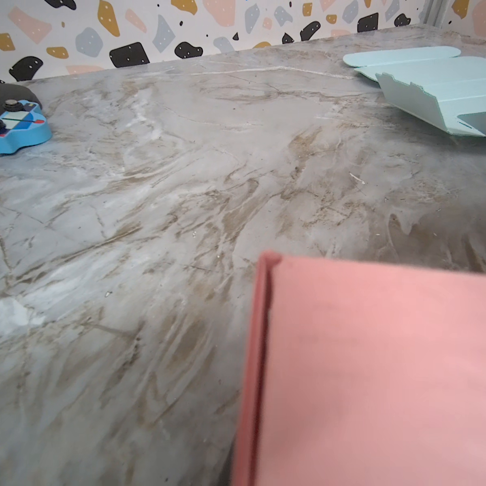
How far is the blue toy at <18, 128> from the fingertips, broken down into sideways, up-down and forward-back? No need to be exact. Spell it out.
Left: twenty-four centimetres, then up: seven centimetres, then forward: twenty-three centimetres.
